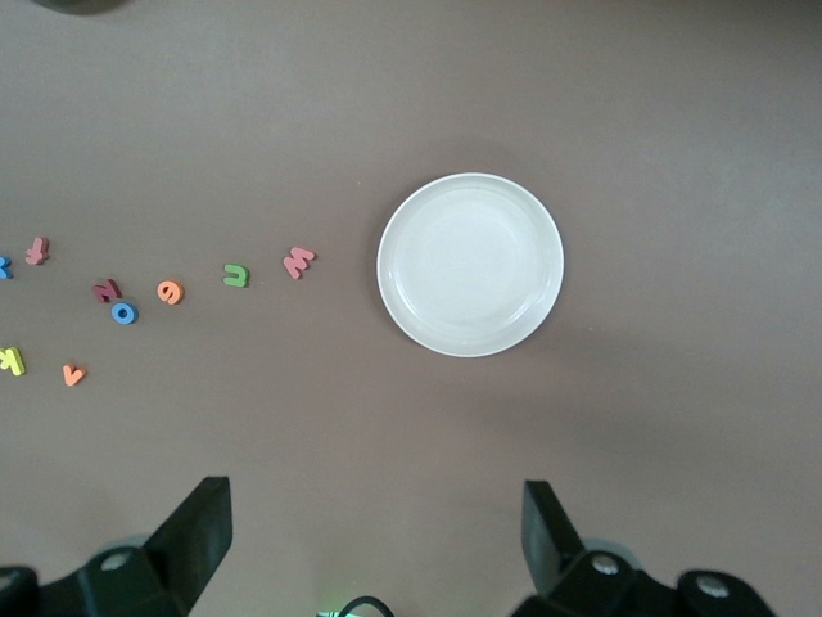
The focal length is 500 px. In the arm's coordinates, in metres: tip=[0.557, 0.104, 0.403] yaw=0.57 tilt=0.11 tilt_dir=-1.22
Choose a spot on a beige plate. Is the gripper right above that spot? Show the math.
Beige plate: pixel (472, 266)
Where the gripper would land: (409, 285)
Error right in the picture ≈ 0.069 m
Error up in the picture ≈ 0.020 m
Picture right, in the arm's axes = (cos(yaw), sin(yaw)) = (cos(0.57), sin(0.57)) = (0.842, 0.540)
Picture up, in the arm's axes = (-sin(yaw), cos(yaw)) = (-0.540, 0.842)
Move = error right × picture right + error up × picture up = 0.069 × (0.842, 0.540) + 0.020 × (-0.540, 0.842) = (0.047, 0.054) m
New position = tip + move = (0.557, 0.104) + (0.047, 0.054) = (0.604, 0.158) m
Distance to move = √(0.047² + 0.054²) = 0.072 m
Lined up (within 0.02 m)? 0.072 ≥ 0.02, so no
